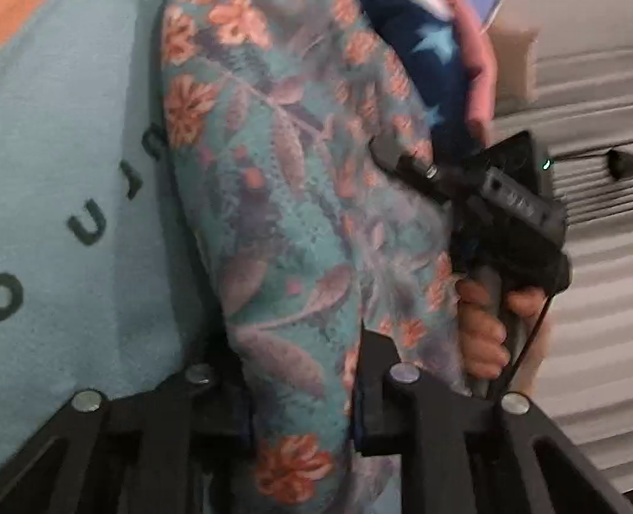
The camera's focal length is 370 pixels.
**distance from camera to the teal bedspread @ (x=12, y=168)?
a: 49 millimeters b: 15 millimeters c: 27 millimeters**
a

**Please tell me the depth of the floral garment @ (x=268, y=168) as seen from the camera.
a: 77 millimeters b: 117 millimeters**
a

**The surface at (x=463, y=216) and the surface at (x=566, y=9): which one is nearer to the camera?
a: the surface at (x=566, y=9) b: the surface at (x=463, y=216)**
b

